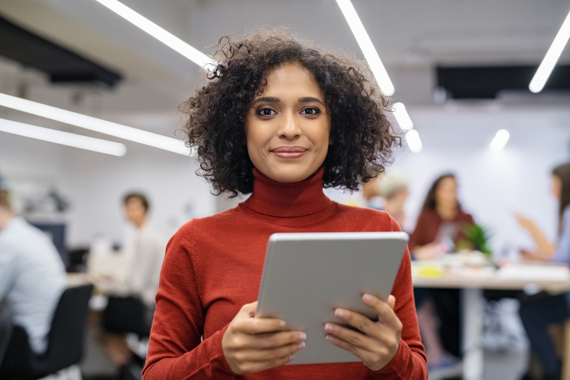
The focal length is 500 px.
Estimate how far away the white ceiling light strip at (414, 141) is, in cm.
818.8
